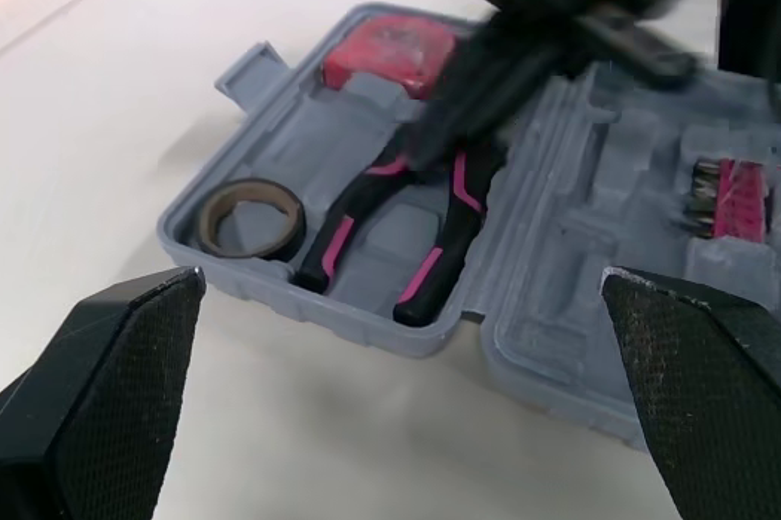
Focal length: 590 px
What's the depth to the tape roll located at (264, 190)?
Roughly 24.8 centimeters from the viewpoint.
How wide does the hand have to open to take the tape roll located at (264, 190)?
That'd be about 4.5 centimeters.
